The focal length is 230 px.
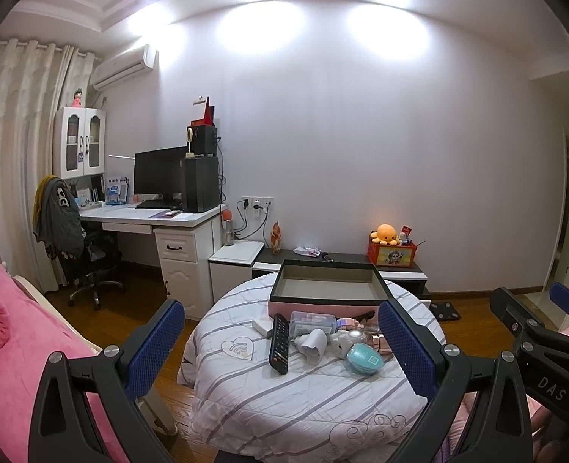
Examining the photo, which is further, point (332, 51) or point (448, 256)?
point (448, 256)

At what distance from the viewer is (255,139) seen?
162.9 centimetres

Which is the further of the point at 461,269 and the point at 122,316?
the point at 461,269

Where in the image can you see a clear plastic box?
(312,322)

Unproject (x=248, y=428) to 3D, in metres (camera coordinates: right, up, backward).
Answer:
(-0.055, -0.315, -0.273)

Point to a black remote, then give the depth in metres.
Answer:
(280, 343), 0.406 metres

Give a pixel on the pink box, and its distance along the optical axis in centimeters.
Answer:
[325,287], 65.1 centimeters

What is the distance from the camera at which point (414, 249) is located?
1462 mm

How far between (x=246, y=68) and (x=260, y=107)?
366mm

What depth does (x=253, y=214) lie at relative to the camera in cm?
177.1

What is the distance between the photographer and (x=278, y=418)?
26.6 cm

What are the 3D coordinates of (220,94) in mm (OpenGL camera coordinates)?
(-498, 1079, -1559)

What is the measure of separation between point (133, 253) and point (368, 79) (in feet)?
8.807

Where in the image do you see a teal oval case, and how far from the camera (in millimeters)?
(363, 359), 353 millimeters

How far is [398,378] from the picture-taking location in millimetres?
320

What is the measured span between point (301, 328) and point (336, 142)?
56.78 inches

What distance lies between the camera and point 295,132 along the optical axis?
1580 mm

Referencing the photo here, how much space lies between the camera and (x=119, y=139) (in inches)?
69.54

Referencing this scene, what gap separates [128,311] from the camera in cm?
144.6

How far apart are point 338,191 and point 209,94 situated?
4.172ft

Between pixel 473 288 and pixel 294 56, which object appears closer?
pixel 294 56
